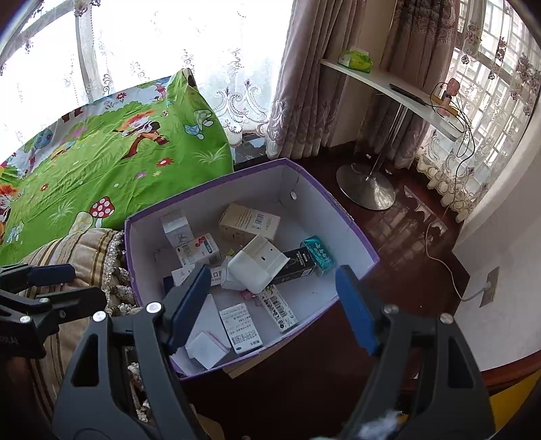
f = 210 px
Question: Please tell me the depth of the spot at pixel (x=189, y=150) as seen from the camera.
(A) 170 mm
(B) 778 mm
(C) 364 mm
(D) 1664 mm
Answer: C

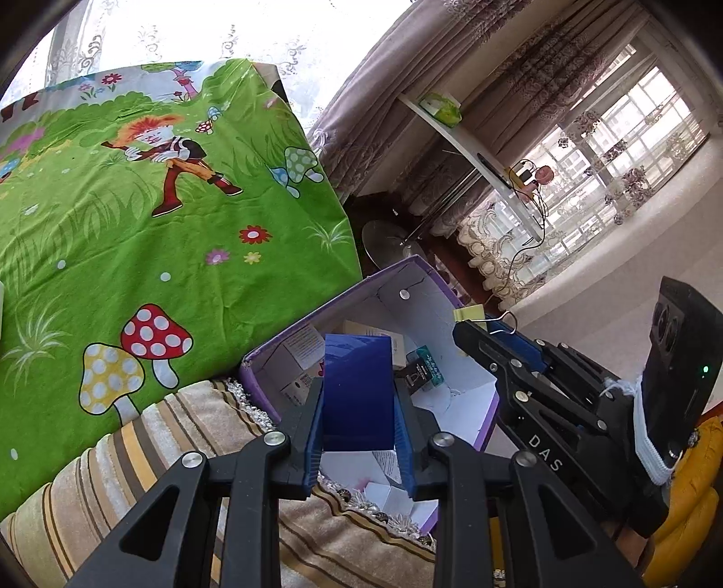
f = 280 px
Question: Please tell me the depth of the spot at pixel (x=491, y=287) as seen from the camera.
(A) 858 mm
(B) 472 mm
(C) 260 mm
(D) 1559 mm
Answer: D

